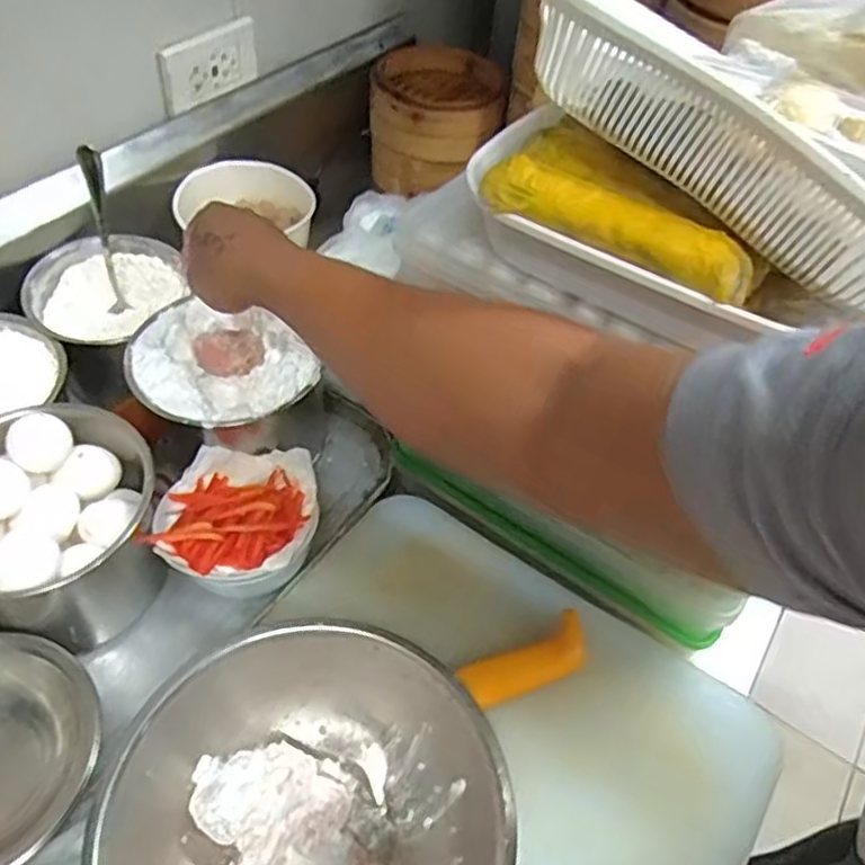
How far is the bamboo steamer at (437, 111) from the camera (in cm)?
91.0
